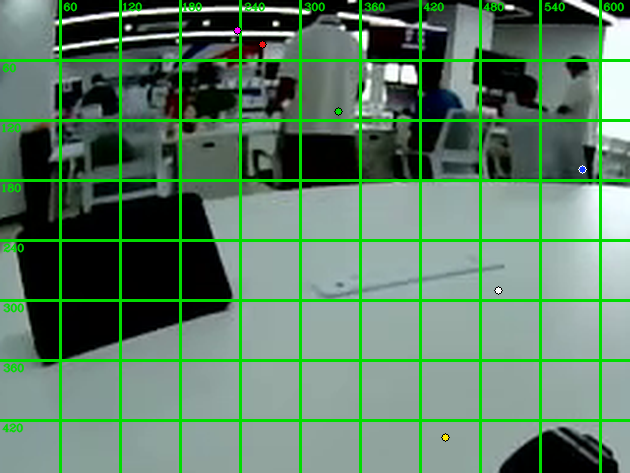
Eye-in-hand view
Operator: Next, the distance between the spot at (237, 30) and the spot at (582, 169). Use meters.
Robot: 6.31m
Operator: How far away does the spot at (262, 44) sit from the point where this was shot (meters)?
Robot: 6.95m
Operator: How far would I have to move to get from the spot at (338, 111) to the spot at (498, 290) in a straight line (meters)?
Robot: 2.67m
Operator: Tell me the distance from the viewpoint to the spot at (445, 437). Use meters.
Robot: 0.35m
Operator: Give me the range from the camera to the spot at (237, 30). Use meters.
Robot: 7.10m
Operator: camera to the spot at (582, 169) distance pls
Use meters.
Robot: 1.89m
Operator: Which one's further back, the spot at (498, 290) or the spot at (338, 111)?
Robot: The spot at (338, 111)
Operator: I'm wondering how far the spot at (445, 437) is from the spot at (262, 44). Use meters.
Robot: 7.27m
